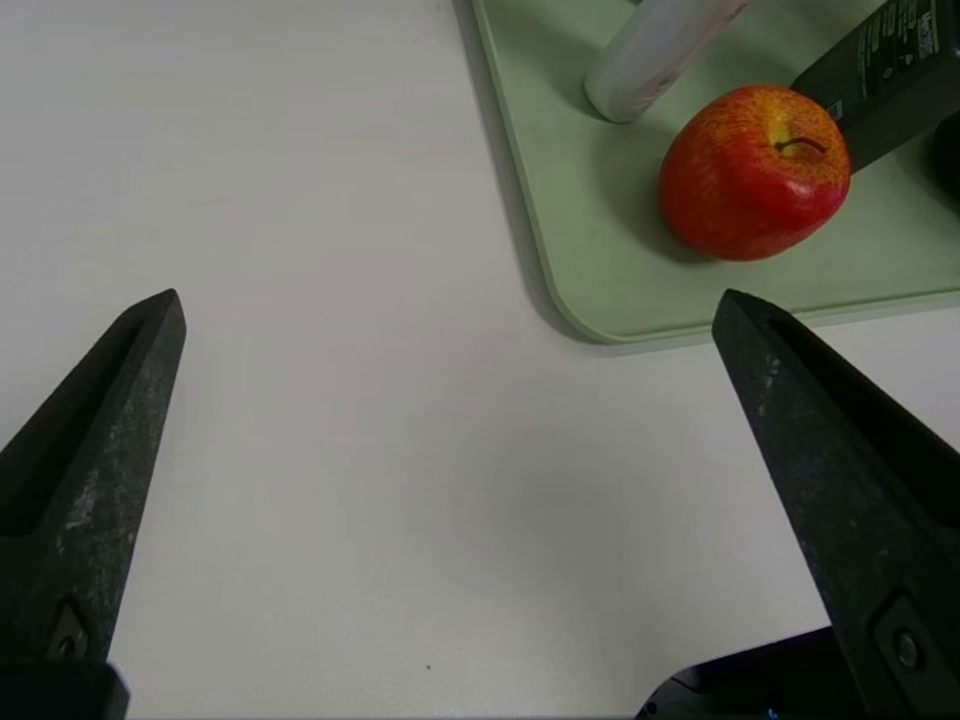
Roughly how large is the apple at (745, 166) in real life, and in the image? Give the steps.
Physical size ≈ 7.4 cm
Endpoints: (701, 111), (803, 239)
Apparent size = √((803 − 701)² + (239 − 111)²) = 164 px
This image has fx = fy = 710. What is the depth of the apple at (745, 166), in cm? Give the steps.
Distance = focal length × physical size / apparent size = 710 × 7.4 / 164 = 32.0 cm
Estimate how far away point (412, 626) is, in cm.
28.3
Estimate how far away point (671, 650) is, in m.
0.304
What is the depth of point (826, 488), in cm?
9.3
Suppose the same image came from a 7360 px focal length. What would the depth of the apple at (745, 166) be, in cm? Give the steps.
Distance = focal length × physical size / apparent size = 7360 × 7.4 / 164 = 332.1 cm
